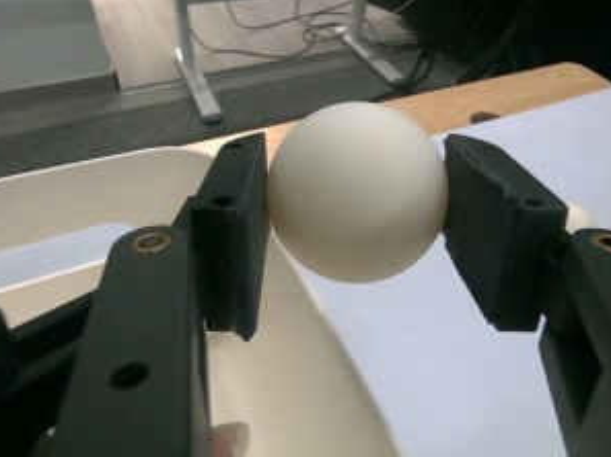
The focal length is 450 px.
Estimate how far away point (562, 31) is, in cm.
148.0
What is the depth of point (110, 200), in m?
0.207
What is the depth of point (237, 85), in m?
1.823
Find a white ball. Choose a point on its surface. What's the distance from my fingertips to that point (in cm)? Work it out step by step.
Where the fingertips would meet: at (346, 190), depth ≈ 10.8 cm
White ball: at (356, 190), depth ≈ 10.1 cm
Ahead = object depth - fingertip depth = 10.1 - 10.8 = -0.7 cm
Right of the fingertips ≈ 0.2 cm
Down from the fingertips ≈ 0.0 cm
Distance = √(ahead² + right² + down²) = √((-0.7)² + 0.2² + 0.0²) = 0.7 cm
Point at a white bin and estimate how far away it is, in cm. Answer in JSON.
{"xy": [15, 219], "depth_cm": 19.3}
